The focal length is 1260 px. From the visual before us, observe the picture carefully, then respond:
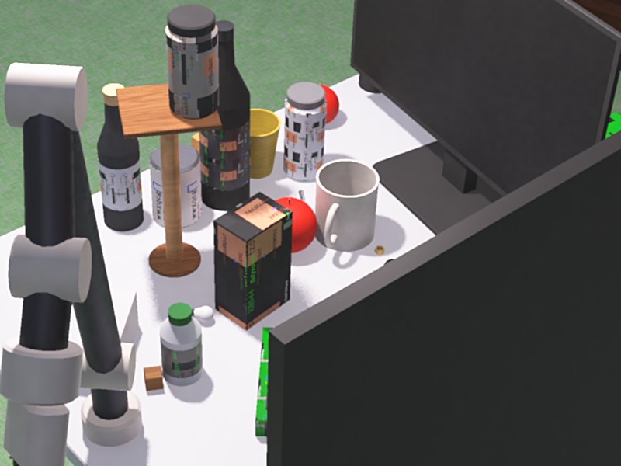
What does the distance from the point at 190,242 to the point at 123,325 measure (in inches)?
10.22

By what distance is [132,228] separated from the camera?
6.148 ft

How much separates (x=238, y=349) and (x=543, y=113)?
51.9cm

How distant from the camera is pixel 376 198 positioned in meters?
1.83

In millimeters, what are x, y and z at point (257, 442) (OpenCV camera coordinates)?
(-66, 260, 1567)

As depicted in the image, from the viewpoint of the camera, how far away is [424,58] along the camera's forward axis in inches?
75.10

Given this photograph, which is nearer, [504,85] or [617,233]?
[617,233]

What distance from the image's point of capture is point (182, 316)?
1579 mm

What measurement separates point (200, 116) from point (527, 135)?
46.0 centimetres

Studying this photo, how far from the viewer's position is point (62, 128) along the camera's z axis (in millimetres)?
1111

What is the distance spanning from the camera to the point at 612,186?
1.25m

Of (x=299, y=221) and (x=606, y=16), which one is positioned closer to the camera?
(x=299, y=221)

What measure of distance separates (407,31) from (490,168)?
253mm

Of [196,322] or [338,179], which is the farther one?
[338,179]

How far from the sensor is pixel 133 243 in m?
1.85

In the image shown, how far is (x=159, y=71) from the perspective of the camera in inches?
140.31

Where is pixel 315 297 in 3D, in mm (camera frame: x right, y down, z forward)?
(7, 91, 1775)

